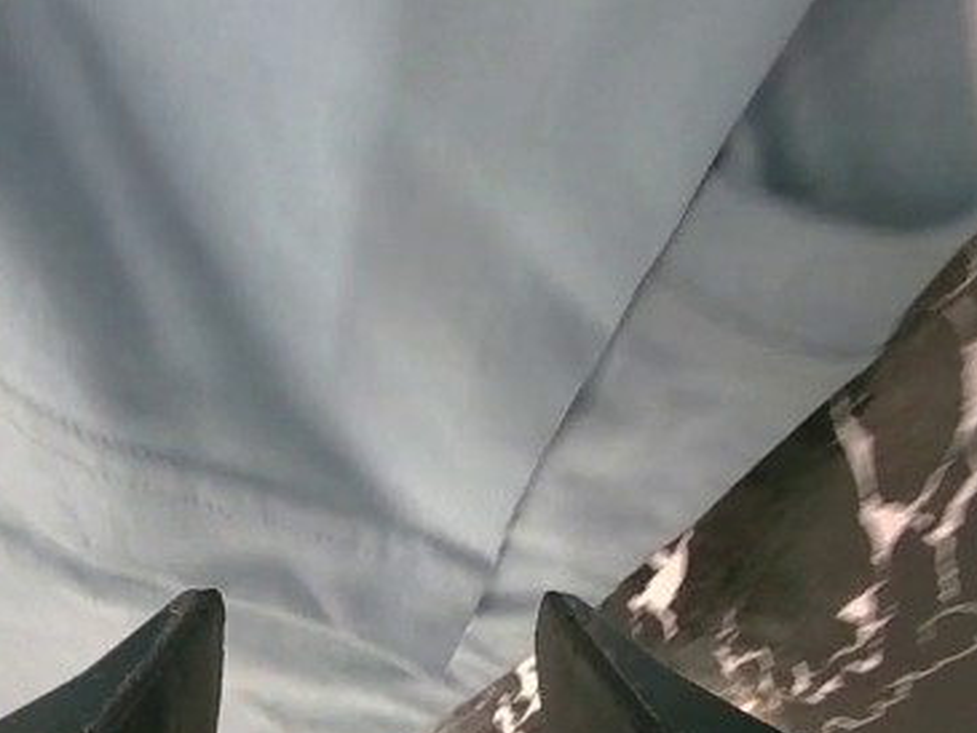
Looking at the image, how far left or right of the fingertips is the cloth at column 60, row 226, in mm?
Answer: 56 mm to the left.
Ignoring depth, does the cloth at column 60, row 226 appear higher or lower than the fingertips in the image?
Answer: Higher.
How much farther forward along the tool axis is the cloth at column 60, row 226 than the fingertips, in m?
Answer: Approx. 0.071 m.
